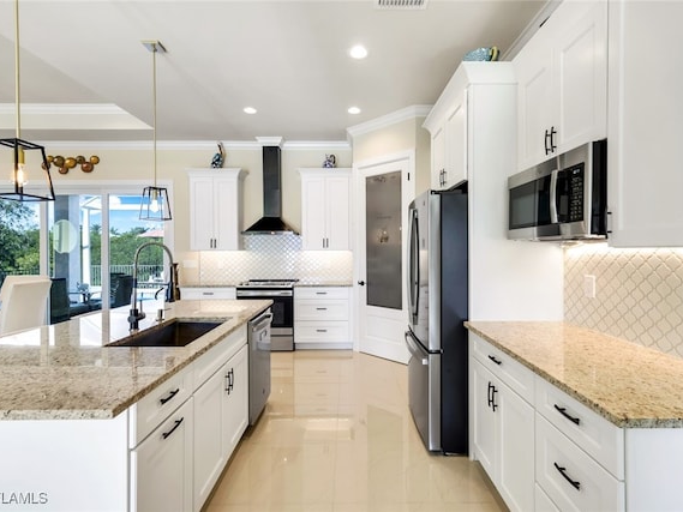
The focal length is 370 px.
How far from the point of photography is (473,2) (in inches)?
92.1

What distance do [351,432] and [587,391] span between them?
193 cm

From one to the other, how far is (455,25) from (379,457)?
3.01 m

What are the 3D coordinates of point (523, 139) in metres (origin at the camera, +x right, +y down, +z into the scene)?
(1.10, -0.70, 2.19)

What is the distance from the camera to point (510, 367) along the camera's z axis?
1.73m

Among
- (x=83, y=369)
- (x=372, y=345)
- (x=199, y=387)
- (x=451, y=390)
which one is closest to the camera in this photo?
(x=83, y=369)

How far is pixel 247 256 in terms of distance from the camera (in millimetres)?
5499

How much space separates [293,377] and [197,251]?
101 inches

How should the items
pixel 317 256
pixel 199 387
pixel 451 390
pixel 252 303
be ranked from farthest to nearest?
pixel 317 256 > pixel 252 303 > pixel 451 390 > pixel 199 387

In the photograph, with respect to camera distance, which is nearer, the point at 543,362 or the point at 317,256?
the point at 543,362

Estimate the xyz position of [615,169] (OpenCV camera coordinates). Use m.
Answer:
(1.05, -0.33, 1.39)

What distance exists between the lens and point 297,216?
18.0 feet

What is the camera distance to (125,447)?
3.83 ft

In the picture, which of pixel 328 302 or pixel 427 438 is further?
pixel 328 302

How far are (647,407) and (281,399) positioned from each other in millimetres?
2819

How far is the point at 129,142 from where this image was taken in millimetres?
5374

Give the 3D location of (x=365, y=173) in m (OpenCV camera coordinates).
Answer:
(0.31, -1.05, 4.65)

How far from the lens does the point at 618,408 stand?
1.06 meters

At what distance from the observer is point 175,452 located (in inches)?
58.8

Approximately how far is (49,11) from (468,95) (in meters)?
2.81

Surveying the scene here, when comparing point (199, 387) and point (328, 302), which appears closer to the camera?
point (199, 387)

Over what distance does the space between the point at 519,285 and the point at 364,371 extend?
2.23 metres

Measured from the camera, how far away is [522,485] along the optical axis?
158 cm
